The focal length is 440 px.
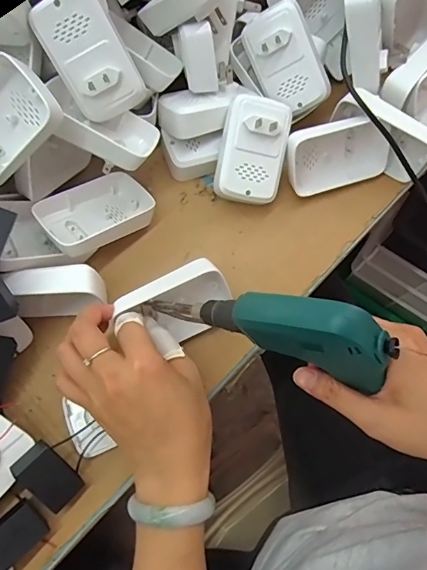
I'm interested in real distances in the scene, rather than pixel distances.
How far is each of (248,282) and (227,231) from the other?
52 millimetres

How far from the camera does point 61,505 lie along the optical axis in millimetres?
339

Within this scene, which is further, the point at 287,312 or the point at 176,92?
the point at 176,92

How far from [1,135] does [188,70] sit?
0.17 m

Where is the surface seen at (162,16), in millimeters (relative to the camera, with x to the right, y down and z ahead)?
(-46, -241, 395)

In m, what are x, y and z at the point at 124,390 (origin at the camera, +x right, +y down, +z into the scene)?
(-0.058, 0.069, 0.291)

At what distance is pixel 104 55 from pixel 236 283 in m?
0.22

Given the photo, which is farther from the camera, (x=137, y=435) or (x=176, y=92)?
(x=176, y=92)

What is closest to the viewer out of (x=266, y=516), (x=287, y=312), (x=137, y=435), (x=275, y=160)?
(x=287, y=312)

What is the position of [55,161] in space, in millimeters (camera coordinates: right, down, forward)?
(-144, -113, 406)

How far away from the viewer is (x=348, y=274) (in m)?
1.10

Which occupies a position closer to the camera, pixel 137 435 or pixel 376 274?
pixel 137 435

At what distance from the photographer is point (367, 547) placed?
317 mm

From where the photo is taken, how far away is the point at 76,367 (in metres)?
0.30

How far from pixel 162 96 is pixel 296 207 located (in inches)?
6.40

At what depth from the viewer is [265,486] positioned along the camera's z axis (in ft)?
2.13

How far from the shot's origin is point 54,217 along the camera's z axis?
390mm

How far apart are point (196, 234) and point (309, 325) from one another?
187mm

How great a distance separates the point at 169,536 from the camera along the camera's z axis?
11.86 inches

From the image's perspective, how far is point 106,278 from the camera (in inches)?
15.84

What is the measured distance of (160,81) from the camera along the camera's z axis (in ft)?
1.29

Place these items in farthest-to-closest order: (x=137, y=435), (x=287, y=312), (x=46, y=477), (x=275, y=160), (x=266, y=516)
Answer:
1. (x=266, y=516)
2. (x=275, y=160)
3. (x=46, y=477)
4. (x=137, y=435)
5. (x=287, y=312)

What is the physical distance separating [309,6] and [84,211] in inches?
11.78
